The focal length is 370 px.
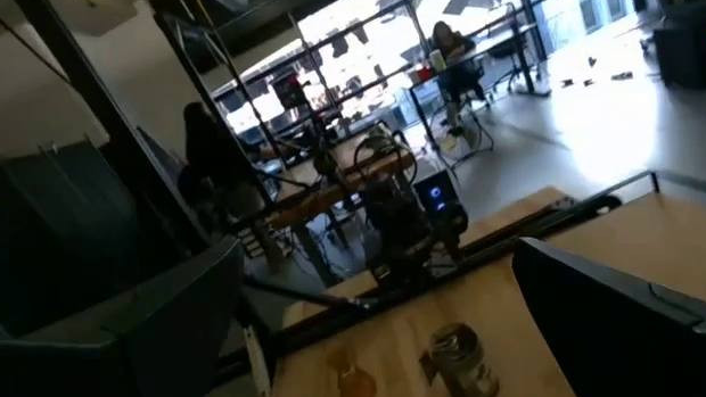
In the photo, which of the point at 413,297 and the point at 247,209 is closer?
the point at 413,297

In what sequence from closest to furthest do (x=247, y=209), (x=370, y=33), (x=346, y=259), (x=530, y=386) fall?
(x=530, y=386), (x=247, y=209), (x=346, y=259), (x=370, y=33)

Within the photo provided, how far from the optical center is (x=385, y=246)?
0.593m

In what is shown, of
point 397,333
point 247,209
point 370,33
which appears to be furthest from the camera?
point 370,33

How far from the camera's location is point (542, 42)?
4070 millimetres

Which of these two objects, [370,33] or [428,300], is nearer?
[428,300]

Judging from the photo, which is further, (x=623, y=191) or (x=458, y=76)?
(x=458, y=76)

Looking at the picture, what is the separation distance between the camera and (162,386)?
66mm

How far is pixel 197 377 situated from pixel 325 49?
13.422 feet

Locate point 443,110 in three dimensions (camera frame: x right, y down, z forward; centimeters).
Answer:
(99.9, -96.7, 404.7)

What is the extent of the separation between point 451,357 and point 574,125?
3286 millimetres

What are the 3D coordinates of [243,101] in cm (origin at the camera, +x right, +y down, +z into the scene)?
(-100.2, -88.4, 334.8)

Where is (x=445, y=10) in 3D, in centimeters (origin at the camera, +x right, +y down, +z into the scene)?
(99.2, -200.5, 389.0)

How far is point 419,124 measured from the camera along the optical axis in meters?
4.066

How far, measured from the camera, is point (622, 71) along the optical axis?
11.730 feet

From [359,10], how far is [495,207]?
100.83 inches

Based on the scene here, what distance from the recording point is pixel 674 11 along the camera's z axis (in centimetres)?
279.0

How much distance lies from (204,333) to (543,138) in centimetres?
359.0

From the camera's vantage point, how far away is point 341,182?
1.825 meters

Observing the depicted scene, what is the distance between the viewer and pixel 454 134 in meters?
3.689

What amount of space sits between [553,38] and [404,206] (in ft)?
14.708

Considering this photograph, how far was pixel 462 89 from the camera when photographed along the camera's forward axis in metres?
4.078

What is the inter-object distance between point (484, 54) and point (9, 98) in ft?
13.439
